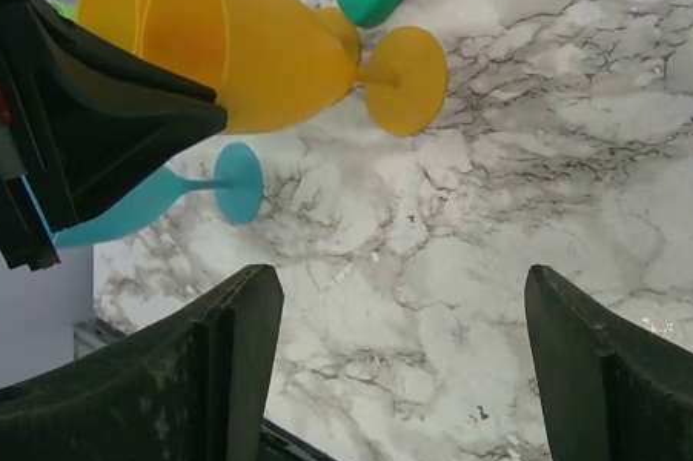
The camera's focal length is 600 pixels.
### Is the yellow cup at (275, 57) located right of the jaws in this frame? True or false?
false

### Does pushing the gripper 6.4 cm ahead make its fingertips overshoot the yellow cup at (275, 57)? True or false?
false

